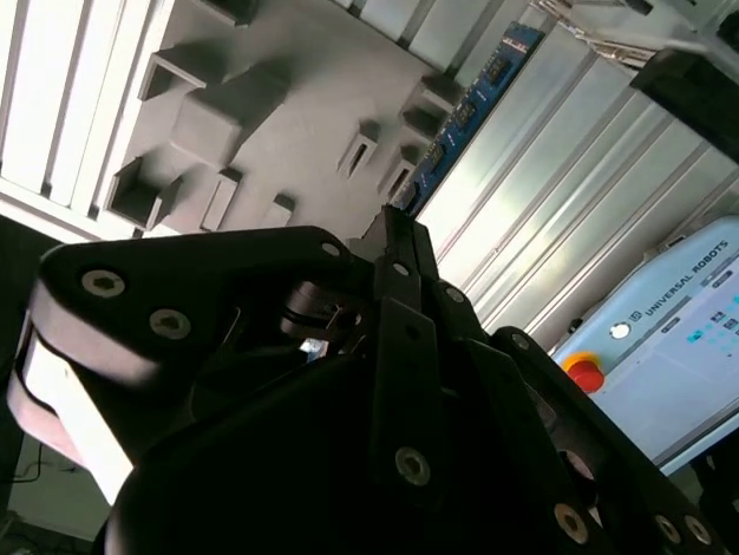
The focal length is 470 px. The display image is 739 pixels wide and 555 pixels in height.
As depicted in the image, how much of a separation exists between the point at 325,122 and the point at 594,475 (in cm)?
30.2

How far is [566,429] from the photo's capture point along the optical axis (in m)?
0.107

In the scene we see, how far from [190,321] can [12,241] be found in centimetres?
160.9

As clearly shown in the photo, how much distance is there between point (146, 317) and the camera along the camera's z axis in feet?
0.242

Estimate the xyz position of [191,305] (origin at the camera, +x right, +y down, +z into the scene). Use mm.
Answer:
(-31, 5, 80)

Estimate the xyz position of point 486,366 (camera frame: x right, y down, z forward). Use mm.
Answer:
(25, 19, 98)

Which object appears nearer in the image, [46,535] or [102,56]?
[102,56]

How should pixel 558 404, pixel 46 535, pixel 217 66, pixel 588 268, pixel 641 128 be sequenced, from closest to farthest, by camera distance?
pixel 558 404 → pixel 217 66 → pixel 641 128 → pixel 588 268 → pixel 46 535

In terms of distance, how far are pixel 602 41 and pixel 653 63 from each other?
0.076m

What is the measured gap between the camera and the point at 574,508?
0.072 metres

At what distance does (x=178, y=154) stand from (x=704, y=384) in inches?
20.53

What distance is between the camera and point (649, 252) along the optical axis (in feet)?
1.255

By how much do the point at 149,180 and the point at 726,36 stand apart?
0.369 m

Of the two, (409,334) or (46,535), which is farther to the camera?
(46,535)

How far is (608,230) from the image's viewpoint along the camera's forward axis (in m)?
0.392

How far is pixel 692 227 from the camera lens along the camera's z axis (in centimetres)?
38.8

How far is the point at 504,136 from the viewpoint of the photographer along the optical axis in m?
0.354

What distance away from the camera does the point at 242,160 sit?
14.18 inches

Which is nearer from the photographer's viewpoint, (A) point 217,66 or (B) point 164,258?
(B) point 164,258

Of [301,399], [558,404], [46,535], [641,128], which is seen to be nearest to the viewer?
[301,399]

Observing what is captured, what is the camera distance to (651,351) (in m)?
0.417

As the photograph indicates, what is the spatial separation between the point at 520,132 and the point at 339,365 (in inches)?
12.44

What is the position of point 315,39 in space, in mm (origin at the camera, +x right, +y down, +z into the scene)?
(-37, -163, 317)
